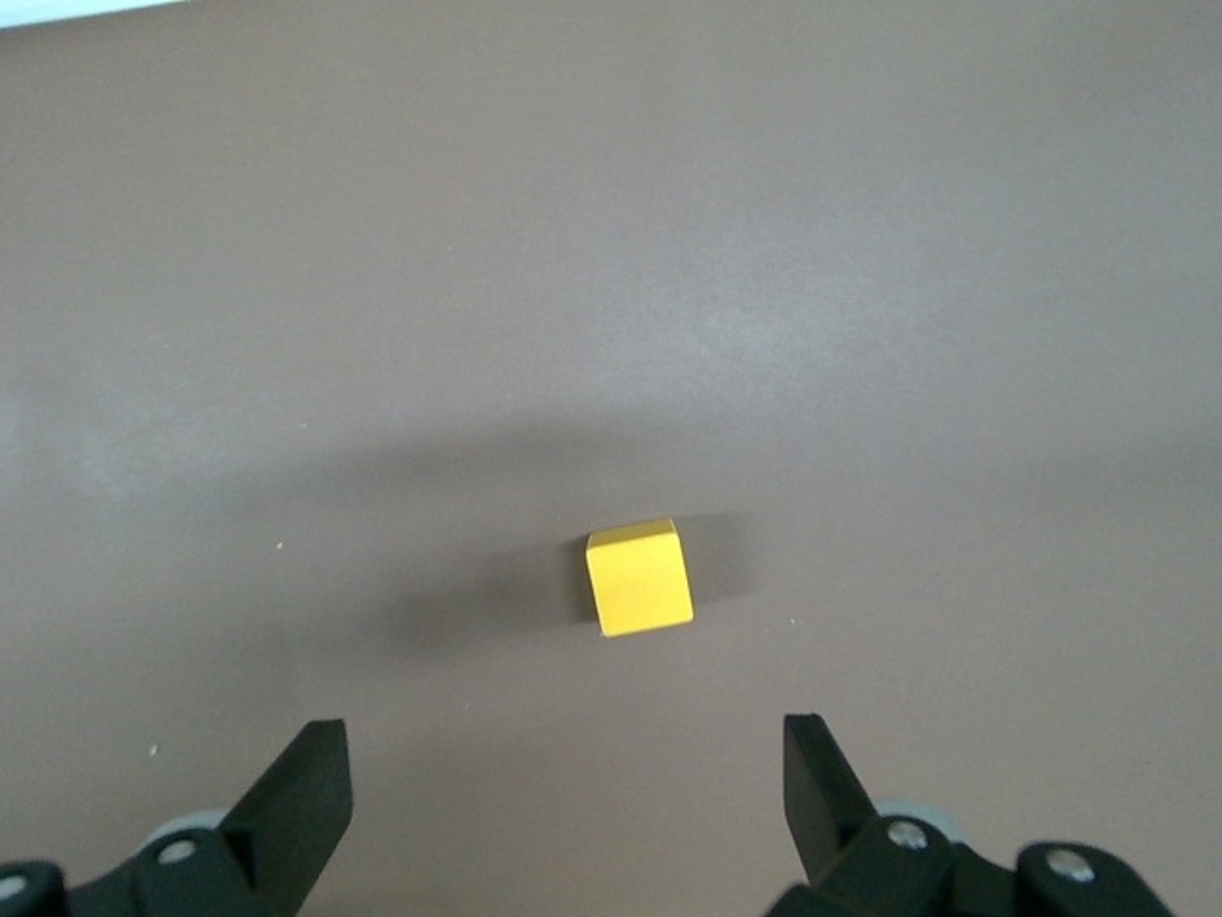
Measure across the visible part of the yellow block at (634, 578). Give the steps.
Actual span: about 5.0 cm
Edge pixels: (592, 587), (683, 568)
Span in the image = sqrt((683 - 592)^2 + (587 - 568)^2) = 93 px
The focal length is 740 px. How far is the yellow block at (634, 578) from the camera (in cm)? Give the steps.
Distance = focal length * actual span / span in the image = 740 * 5.0 / 93 = 39.8 cm
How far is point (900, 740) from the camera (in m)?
0.45
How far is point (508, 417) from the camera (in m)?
0.43
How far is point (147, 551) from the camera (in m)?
0.45
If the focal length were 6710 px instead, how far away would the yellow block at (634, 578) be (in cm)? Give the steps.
Distance = focal length * actual span / span in the image = 6710 * 5.0 / 93 = 360.8 cm
